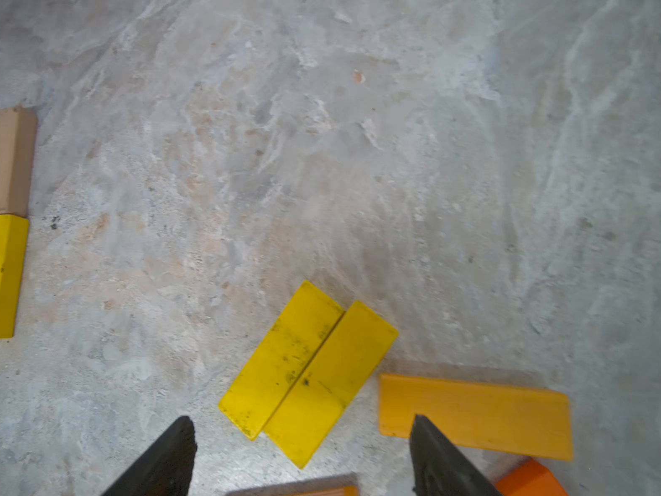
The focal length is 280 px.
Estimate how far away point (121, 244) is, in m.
0.217
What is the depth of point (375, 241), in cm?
18.4
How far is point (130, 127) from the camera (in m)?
0.233
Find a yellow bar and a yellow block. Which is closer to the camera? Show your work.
Yellow bar: at (487, 416), depth ~ 14.5 cm
Yellow block: at (297, 334), depth ~ 17.0 cm
Depths: 14.5 < 17.0
Closer to the camera: yellow bar
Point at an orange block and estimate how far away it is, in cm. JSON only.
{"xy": [529, 485], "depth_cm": 14.4}
